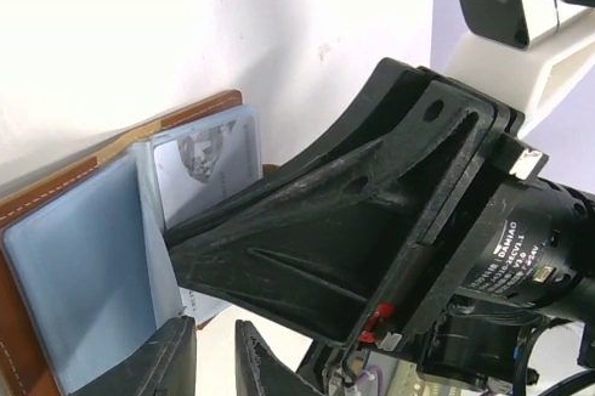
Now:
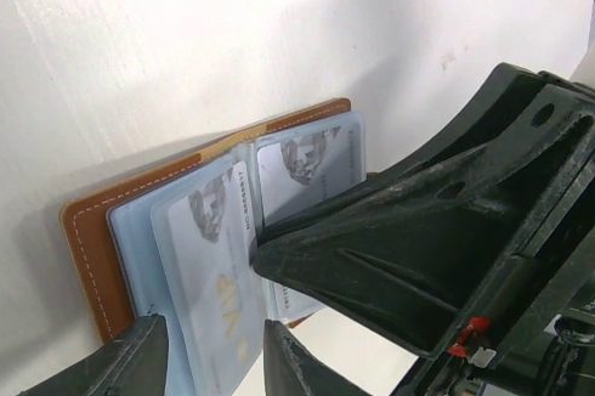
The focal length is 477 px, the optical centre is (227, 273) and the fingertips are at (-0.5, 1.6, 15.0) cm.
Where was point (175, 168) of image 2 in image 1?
[70, 175]
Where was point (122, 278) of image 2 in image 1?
[23, 309]
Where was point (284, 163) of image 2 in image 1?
[182, 161]
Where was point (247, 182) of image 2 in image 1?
[145, 184]
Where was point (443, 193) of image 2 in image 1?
[348, 188]
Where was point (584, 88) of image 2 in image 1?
[461, 84]
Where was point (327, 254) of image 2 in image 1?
[237, 255]
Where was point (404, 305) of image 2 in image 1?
[316, 299]
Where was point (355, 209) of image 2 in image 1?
[261, 207]
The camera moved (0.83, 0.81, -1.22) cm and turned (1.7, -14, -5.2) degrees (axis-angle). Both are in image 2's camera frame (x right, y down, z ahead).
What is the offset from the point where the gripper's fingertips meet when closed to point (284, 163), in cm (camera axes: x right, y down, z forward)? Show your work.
Same point in image 1: (182, 161)
Lens distortion: small
With the camera's turn undone = (182, 161) rotated by (-1.7, 14, 5.2) degrees = (309, 177)
Shift in x = 309 - 284 = 25 px
Pixels from centre = 309 - 227 = 82 px
Depth = (focal length · move right - pixels from centre · move ahead) / shift = (477 · 0.83 - 82 · (-1.22)) / 25 = (395.91 - (-100.04)) / 25 = 495.95 / 25 = 19.8 cm
Right of the camera = (x - centre x) · depth / focal length = (284 - 227) · 19.8 / 477 = 2.4 cm
Down from the camera = (y - centre y) · depth / focal length = (163 - 273) · 19.8 / 477 = -4.6 cm
Offset = (right, down, depth) - fingertips = (2.4, -4.6, 19.8) - (-0.5, 1.6, 15.0) = (2.9, -6.2, 4.8) cm
Between the fingers? no
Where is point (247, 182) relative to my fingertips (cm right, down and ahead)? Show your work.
Same point in image 1: (145, 184)
Lens distortion: small
With the camera's turn undone = (145, 184) rotated by (-1.7, 14, 5.2) degrees = (270, 198)
Shift in x = 270 - 247 = 23 px
Pixels from centre = 270 - 227 = 43 px
Depth = (focal length · move right - pixels from centre · move ahead) / shift = (477 · 0.83 - 43 · (-1.22)) / 23 = (395.91 - (-52.46)) / 23 = 448.37 / 23 = 19.5 cm
Right of the camera = (x - centre x) · depth / focal length = (247 - 227) · 19.5 / 477 = 0.8 cm
Down from the camera = (y - centre y) · depth / focal length = (182 - 273) · 19.5 / 477 = -3.7 cm
Offset = (right, down, depth) - fingertips = (0.8, -3.7, 19.5) - (-0.5, 1.6, 15.0) = (1.3, -5.3, 4.5) cm
Between the fingers? no
